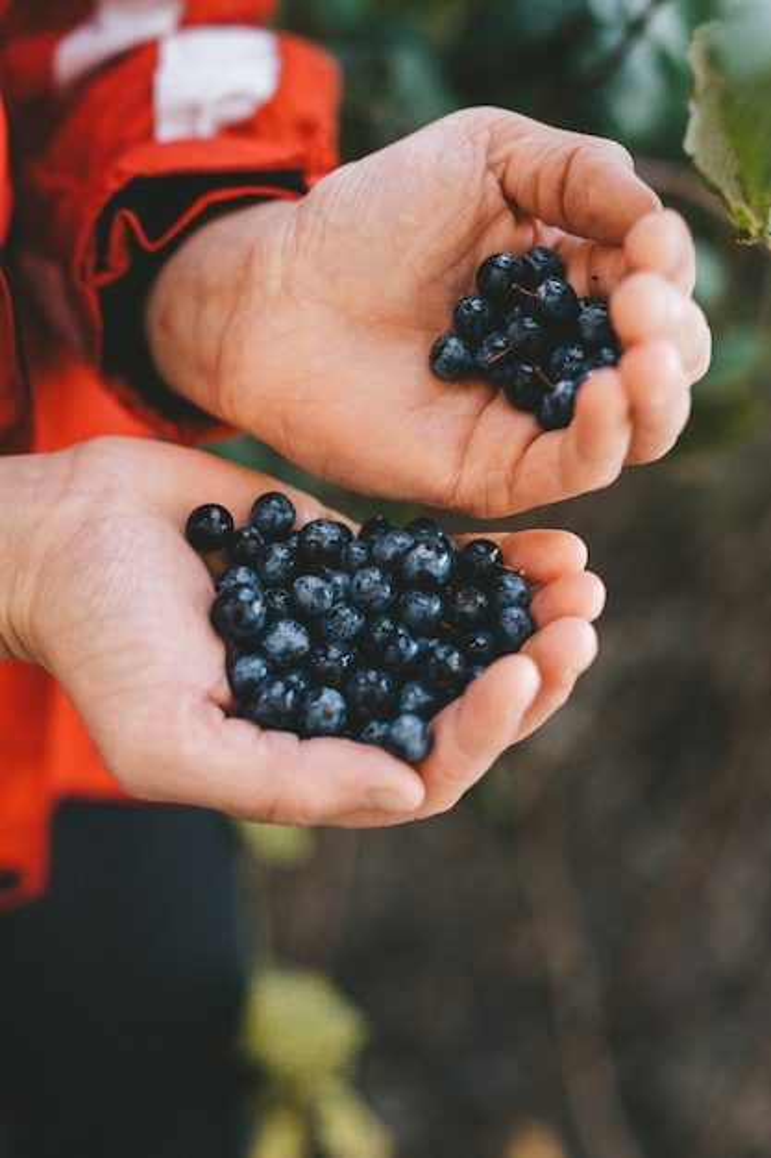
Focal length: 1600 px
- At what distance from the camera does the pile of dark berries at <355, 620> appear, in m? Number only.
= 0.442
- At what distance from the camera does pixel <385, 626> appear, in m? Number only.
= 0.438
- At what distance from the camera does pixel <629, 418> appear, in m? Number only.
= 0.387
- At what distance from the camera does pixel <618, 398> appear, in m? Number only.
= 0.381
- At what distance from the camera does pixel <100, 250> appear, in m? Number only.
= 0.487
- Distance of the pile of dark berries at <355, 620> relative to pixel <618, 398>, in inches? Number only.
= 4.1
